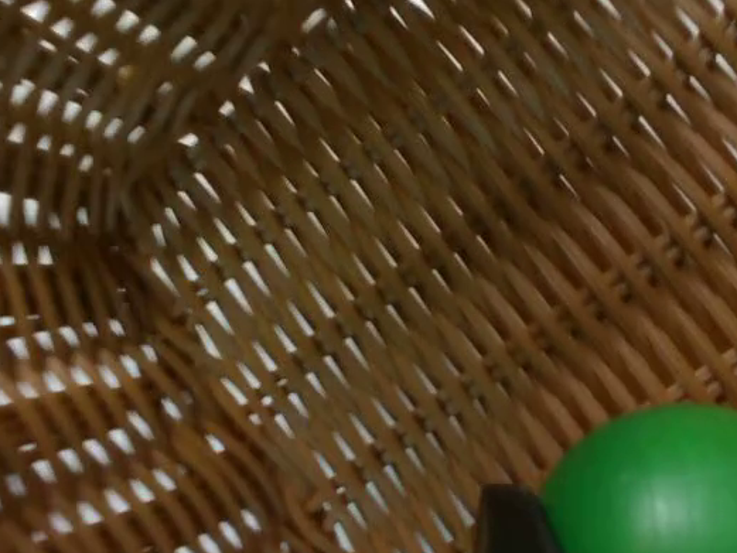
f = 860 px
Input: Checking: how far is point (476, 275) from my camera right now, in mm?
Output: 170mm.
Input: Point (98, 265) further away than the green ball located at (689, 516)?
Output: yes
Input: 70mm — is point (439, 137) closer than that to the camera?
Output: no
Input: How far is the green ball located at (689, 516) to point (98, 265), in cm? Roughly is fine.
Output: Approximately 13cm.
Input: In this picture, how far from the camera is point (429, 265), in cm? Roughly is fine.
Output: The camera is 17cm from point (429, 265).
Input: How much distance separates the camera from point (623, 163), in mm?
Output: About 163mm.
